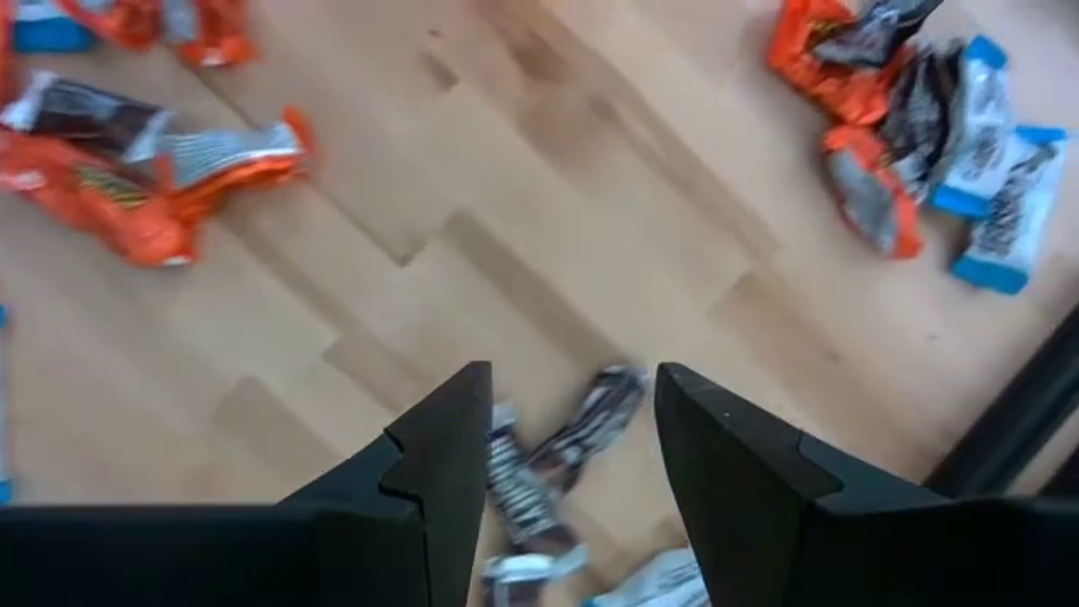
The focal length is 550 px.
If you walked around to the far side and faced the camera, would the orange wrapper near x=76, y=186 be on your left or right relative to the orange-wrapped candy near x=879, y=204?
right

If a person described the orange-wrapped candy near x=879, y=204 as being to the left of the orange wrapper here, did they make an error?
yes

